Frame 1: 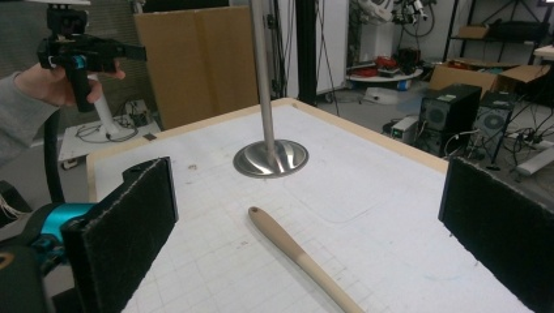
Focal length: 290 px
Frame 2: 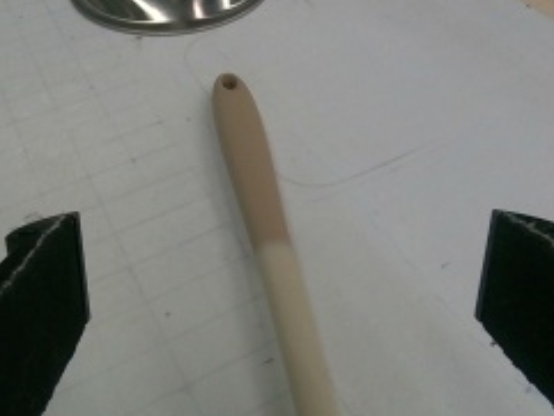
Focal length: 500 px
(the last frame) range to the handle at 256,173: 0.23 m.
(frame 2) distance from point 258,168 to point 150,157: 0.06 m.
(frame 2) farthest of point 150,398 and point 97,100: Point 97,100.
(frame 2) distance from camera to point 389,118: 0.28 m.
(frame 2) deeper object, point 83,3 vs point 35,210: Point 83,3.
